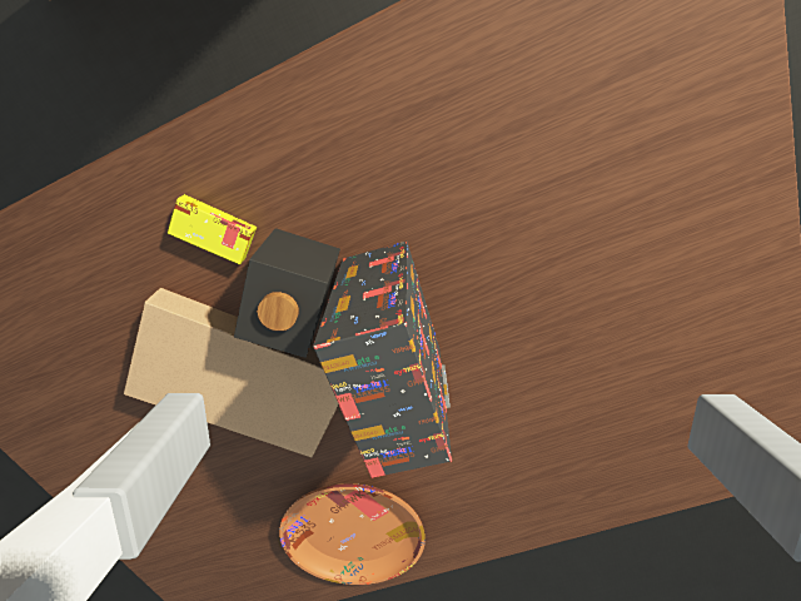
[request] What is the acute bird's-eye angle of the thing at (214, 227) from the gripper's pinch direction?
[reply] About 26 deg
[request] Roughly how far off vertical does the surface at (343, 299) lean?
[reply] About 0 deg
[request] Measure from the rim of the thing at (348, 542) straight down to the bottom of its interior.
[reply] About 0.017 metres
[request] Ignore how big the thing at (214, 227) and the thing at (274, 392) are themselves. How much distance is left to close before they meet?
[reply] About 0.063 metres
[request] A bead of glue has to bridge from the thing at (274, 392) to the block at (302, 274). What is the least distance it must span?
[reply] About 0.030 metres
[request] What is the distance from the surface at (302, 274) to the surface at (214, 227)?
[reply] About 0.105 metres
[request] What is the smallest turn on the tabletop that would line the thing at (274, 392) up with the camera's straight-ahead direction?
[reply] About 67 deg
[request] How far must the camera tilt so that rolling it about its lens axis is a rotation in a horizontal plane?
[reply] About 26 deg
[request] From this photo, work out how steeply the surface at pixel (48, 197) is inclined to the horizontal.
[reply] About 1 deg
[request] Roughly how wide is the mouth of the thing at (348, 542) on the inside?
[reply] About 0.169 metres
